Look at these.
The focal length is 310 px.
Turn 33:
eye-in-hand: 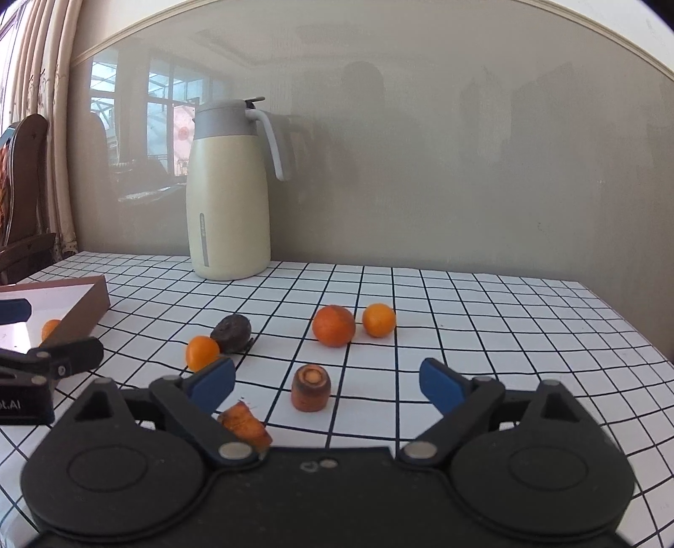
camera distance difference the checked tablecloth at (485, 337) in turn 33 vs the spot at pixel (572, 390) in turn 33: 0.099m
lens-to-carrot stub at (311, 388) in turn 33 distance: 0.215m
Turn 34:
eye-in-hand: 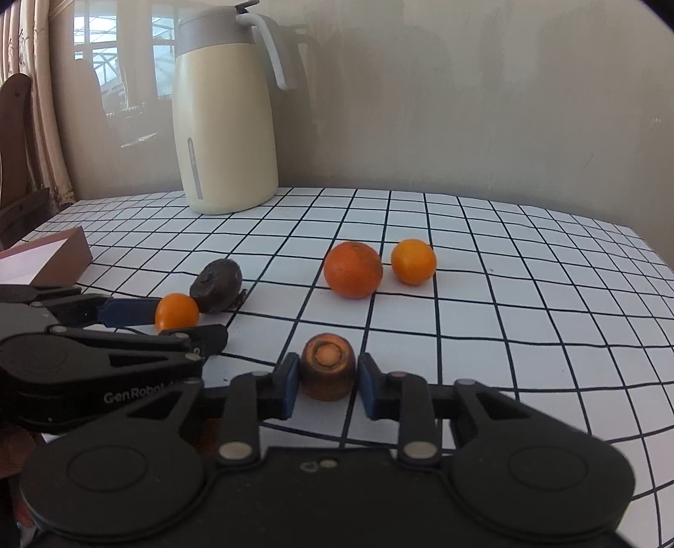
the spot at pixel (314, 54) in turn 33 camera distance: 0.433m
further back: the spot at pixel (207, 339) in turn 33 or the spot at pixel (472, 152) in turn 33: the spot at pixel (472, 152) in turn 33
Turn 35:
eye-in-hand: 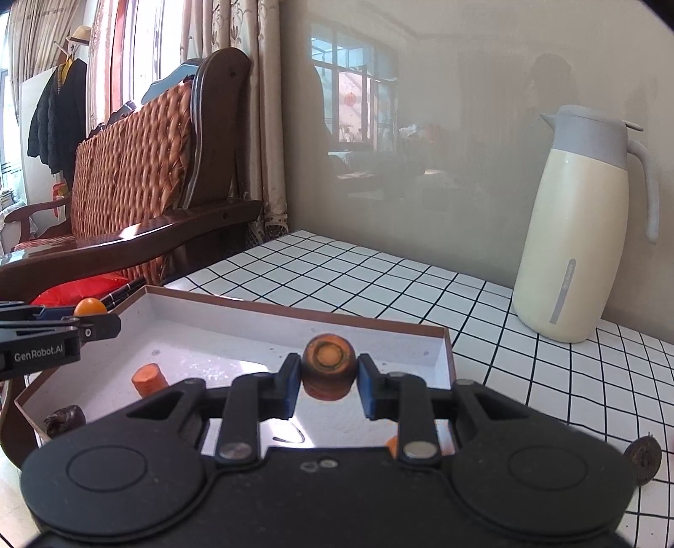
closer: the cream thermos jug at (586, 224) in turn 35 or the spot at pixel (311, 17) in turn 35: the cream thermos jug at (586, 224) in turn 35
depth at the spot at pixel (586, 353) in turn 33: 0.268m
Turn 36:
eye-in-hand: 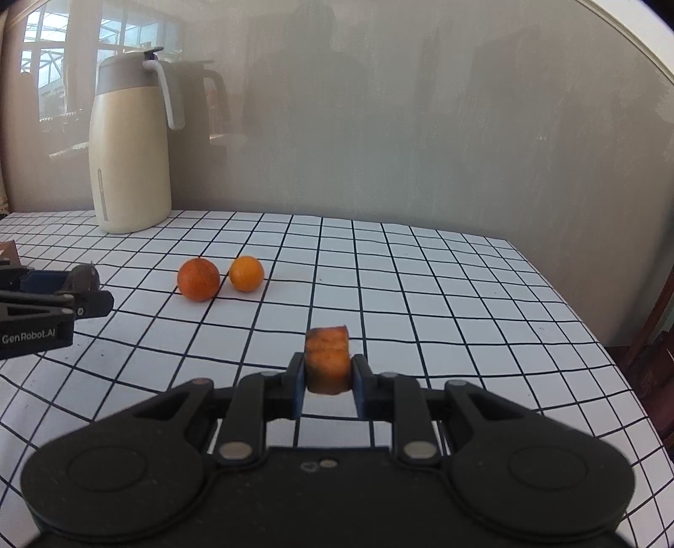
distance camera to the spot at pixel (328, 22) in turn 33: 0.404m
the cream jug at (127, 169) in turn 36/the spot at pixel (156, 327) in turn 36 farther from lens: the cream jug at (127, 169) in turn 36
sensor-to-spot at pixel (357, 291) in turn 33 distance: 0.435m
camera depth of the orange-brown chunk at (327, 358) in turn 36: 0.134m
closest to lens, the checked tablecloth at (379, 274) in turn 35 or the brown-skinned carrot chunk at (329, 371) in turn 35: the brown-skinned carrot chunk
